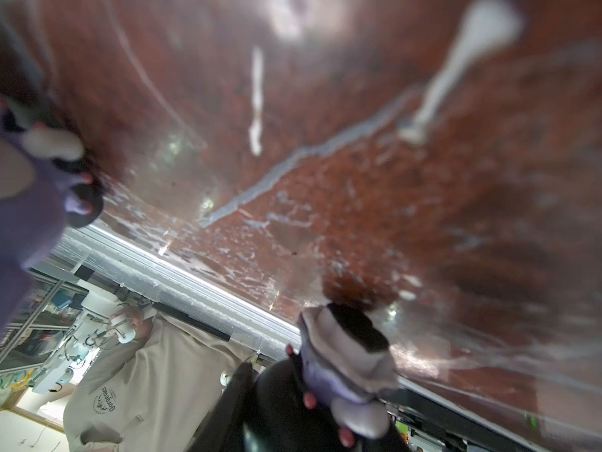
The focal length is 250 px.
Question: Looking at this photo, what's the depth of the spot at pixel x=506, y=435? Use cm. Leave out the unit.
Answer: 17.1

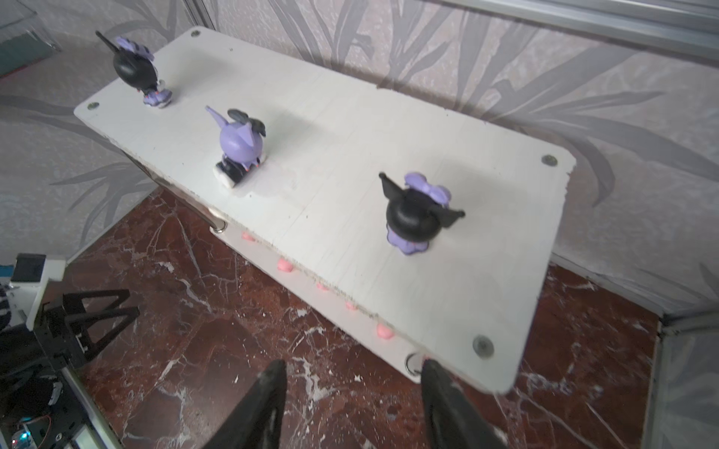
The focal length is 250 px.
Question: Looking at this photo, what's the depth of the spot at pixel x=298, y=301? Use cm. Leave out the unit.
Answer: 52.8

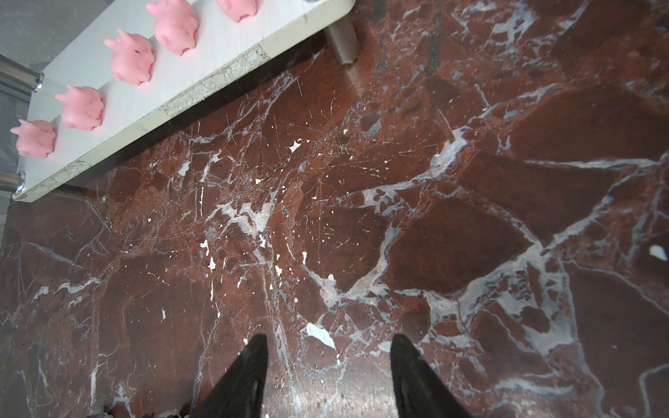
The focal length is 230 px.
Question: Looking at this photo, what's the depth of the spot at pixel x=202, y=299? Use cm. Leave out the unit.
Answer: 24.1

